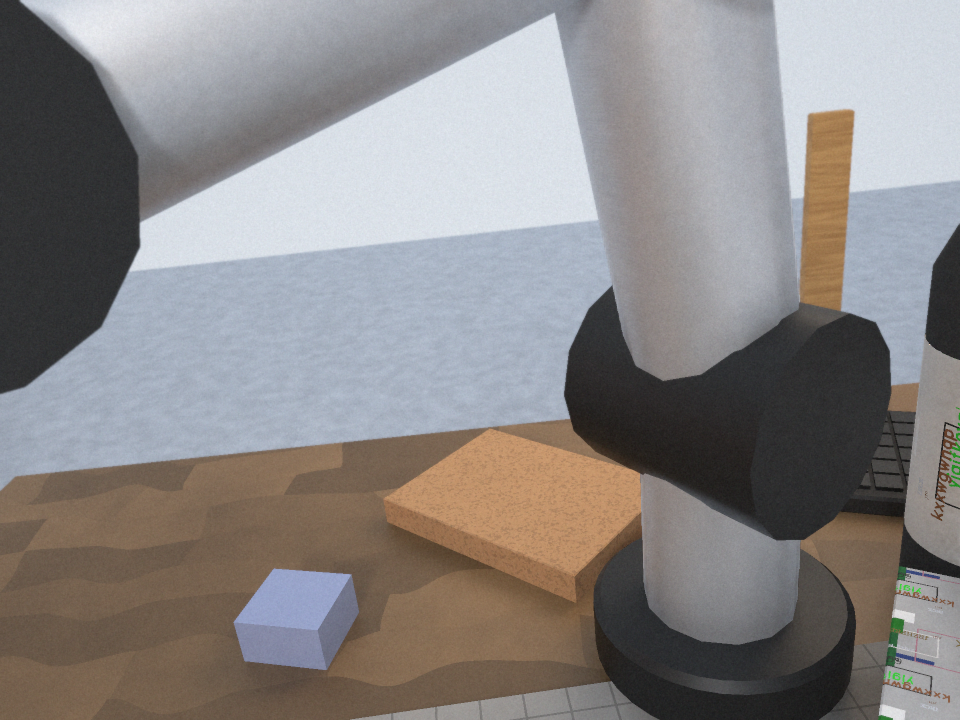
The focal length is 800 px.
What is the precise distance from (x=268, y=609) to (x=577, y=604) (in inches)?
7.02

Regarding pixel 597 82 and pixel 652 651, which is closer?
pixel 597 82

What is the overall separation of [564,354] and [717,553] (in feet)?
8.346

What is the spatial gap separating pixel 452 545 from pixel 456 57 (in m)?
0.355

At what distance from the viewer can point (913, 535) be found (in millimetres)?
427

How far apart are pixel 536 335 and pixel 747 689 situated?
2.758m

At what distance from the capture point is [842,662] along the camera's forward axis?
0.370 metres

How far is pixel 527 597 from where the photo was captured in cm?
48.0

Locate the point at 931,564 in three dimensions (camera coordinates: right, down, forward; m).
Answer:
(0.236, 0.107, 0.417)

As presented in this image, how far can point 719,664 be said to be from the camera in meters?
0.368

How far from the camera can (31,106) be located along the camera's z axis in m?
0.177

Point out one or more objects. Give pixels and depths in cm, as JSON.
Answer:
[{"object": "box", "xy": [525, 510], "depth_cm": 52.9}]

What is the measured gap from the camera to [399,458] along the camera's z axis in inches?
25.86

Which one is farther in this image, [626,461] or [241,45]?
[626,461]

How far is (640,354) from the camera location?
34.0cm

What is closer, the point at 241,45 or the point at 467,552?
the point at 241,45

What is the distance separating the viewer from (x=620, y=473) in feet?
1.835

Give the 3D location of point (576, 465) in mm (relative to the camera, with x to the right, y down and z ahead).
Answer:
(70, 76, 576)
